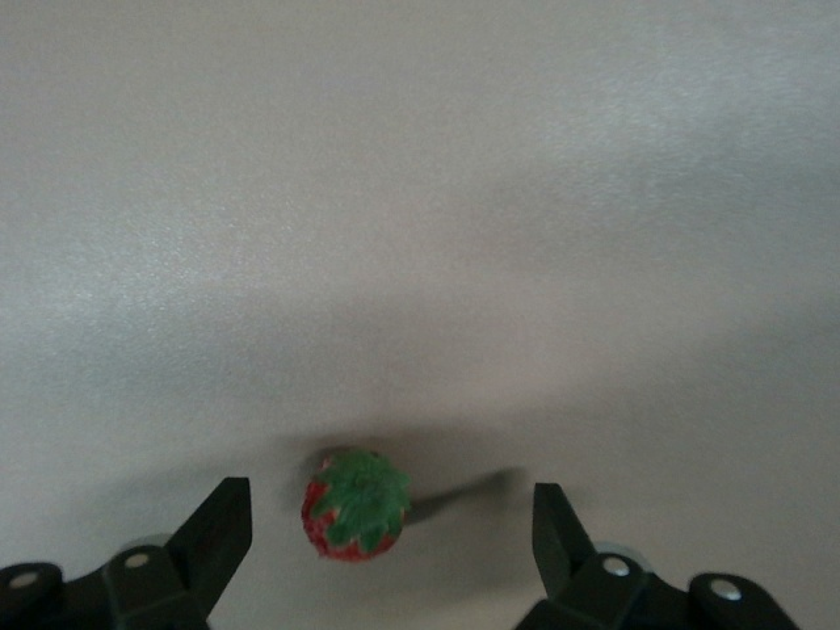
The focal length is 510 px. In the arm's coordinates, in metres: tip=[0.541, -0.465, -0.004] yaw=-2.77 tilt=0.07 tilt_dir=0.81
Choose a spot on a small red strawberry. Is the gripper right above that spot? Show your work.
Small red strawberry: at (355, 511)
Going straight down, the gripper lands at: (392, 512)
Offset right in the image: about -0.007 m
Offset up in the image: about 0.012 m
Image right, in the arm's axes = (cos(yaw), sin(yaw)) = (cos(-2.77), sin(-2.77)) = (-0.932, -0.363)
Image up, in the arm's axes = (-sin(yaw), cos(yaw)) = (0.363, -0.932)
Move = offset right * image right + offset up * image up = -0.007 * (-0.932, -0.363) + 0.012 * (0.363, -0.932) = (0.011, -0.009) m
Goal = tip + move = (0.541, -0.465) + (0.011, -0.009) = (0.552, -0.474) m
Length of the move = sqrt(0.011^2 + (-0.009)^2) = 0.014 m
Lined up (within 0.02 m)? 0.014 < 0.02, so yes
